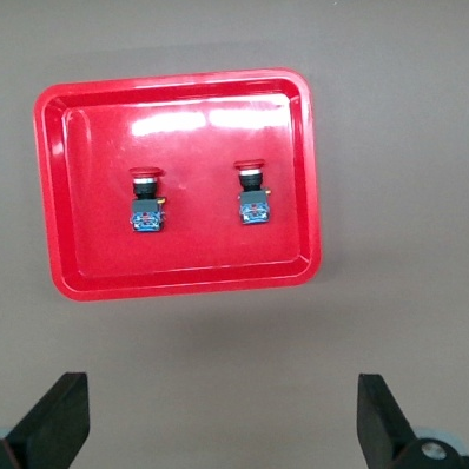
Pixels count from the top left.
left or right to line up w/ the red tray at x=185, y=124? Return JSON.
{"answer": "left"}

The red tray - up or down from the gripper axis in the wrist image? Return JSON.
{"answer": "up"}

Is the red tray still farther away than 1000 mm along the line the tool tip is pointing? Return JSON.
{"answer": false}

